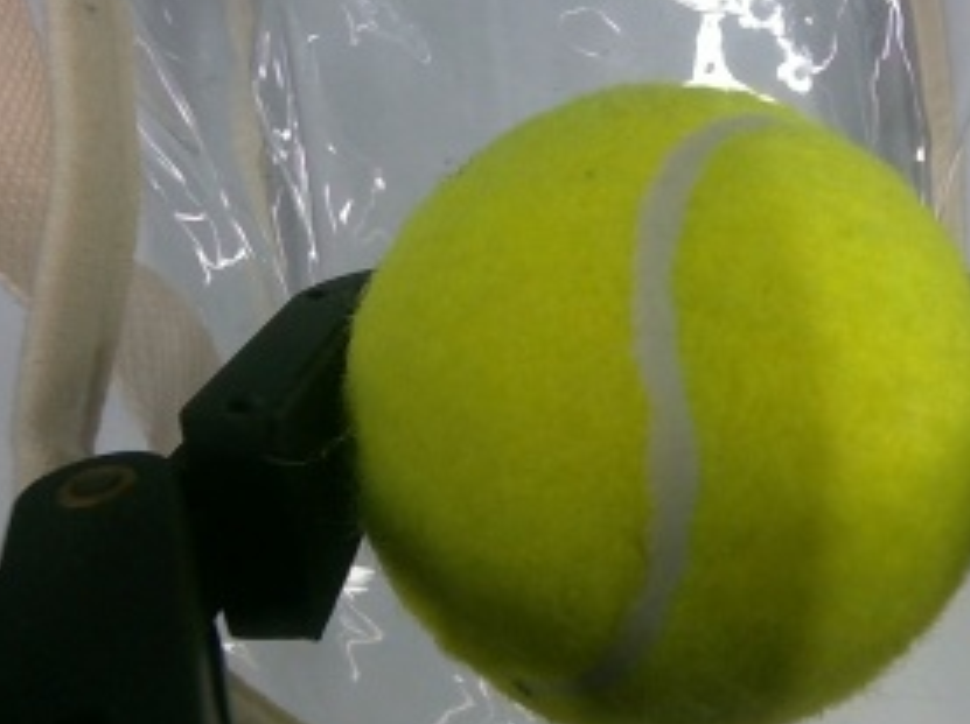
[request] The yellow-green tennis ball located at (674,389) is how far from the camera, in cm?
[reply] 6.2cm
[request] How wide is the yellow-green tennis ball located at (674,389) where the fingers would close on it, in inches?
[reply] 2.5in
